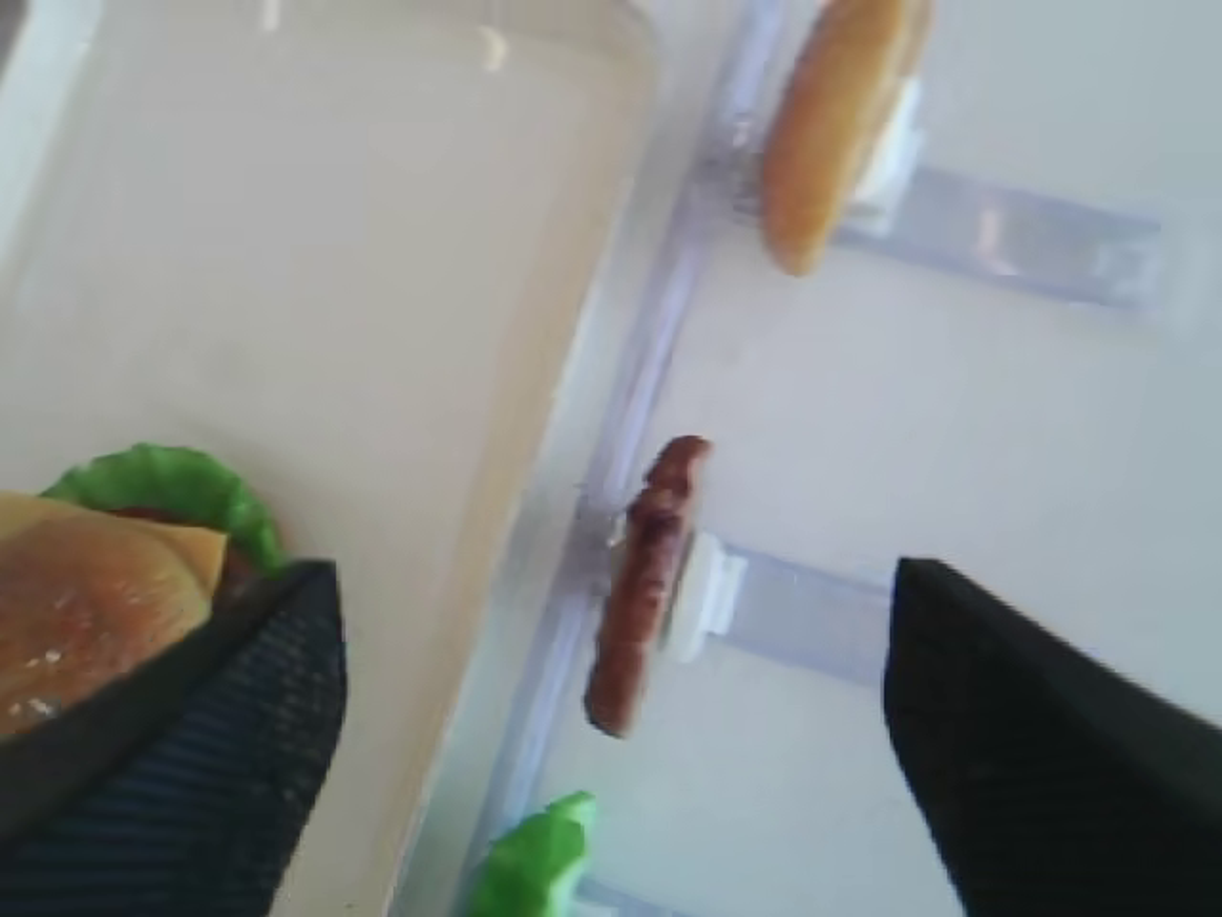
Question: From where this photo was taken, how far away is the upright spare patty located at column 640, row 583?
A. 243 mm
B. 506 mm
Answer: A

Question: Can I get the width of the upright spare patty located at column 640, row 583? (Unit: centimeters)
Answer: 1.7 cm

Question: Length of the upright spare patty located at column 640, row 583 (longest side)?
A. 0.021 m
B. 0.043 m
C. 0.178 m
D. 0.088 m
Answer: D

